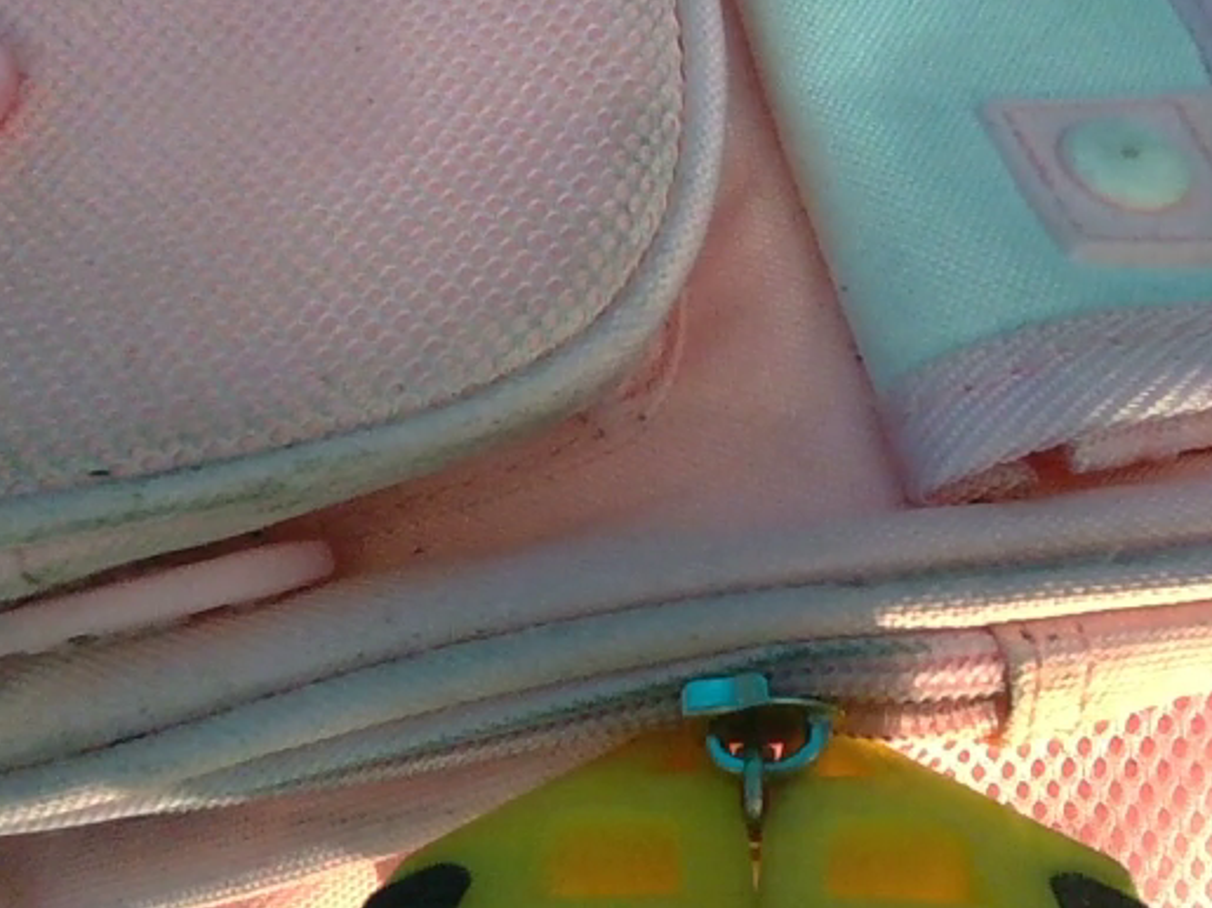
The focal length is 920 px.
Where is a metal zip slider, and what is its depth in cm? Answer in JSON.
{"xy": [768, 737], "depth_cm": 8.1}
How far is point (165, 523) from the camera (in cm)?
7.9
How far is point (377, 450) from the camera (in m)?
0.082
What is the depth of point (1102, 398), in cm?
8.3
